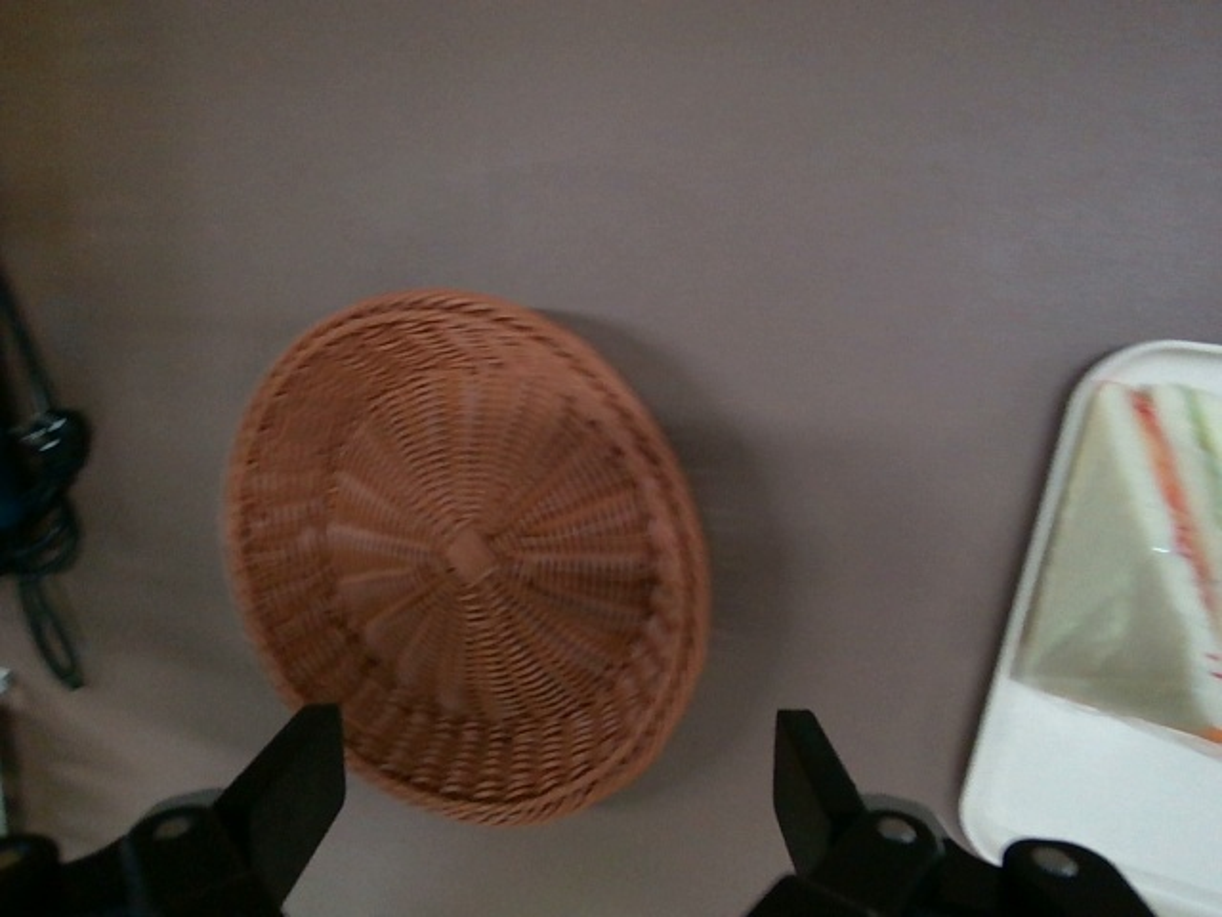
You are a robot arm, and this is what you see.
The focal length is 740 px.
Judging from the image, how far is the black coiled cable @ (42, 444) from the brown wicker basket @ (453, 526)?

About 32.7 cm.

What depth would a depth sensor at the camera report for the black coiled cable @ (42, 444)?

About 52.1 cm.

